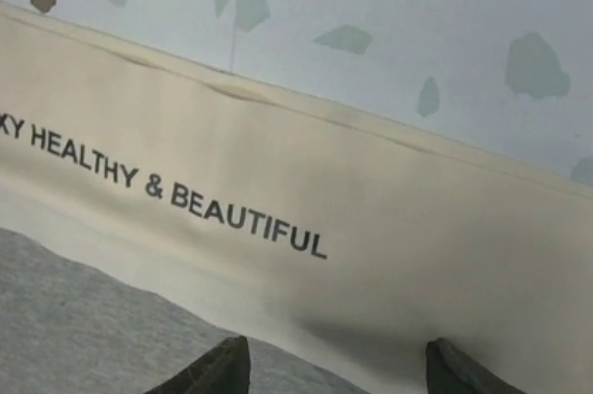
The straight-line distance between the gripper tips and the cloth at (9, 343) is 149 mm.
